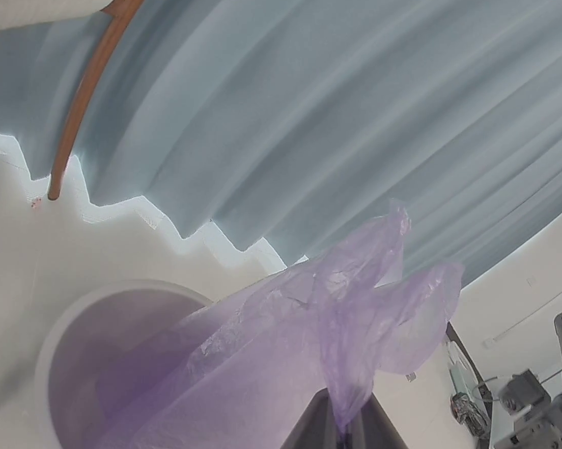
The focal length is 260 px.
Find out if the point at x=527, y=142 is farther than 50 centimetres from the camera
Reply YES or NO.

YES

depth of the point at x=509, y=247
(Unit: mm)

1683 millimetres

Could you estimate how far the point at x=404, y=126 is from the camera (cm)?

65.6 centimetres

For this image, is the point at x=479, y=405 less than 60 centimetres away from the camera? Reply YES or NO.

NO

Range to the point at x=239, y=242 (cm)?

74.9 centimetres

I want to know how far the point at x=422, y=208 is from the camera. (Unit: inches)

35.9 inches

